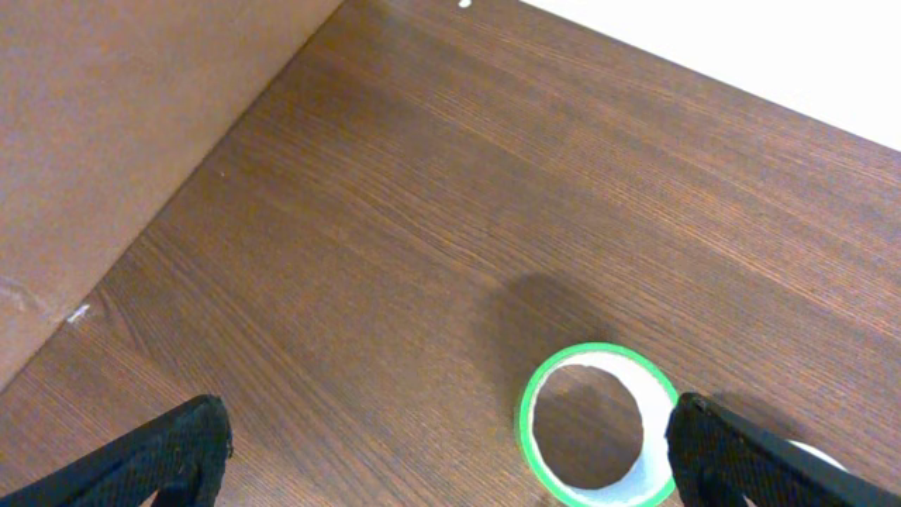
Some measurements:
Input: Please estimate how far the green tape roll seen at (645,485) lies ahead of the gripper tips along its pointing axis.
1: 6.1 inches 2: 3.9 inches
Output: 2: 3.9 inches
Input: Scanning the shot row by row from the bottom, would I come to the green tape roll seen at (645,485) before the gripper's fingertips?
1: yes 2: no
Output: 1: yes
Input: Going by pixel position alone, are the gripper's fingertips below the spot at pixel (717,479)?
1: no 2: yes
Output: 1: no
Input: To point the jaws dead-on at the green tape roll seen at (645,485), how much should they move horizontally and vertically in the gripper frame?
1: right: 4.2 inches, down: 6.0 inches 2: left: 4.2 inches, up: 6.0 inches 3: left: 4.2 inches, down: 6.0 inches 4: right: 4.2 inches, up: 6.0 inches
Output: 1: right: 4.2 inches, down: 6.0 inches
